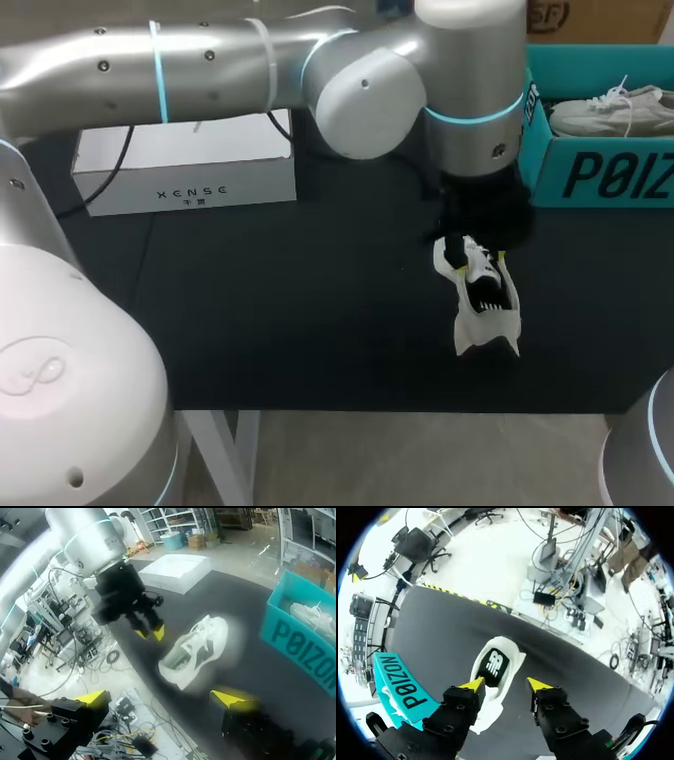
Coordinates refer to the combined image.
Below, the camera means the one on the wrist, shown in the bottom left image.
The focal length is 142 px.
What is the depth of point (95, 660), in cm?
179.8
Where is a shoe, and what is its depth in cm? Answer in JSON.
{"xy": [197, 650], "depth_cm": 39.1}
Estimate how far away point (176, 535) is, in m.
3.03
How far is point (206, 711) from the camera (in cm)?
35.6
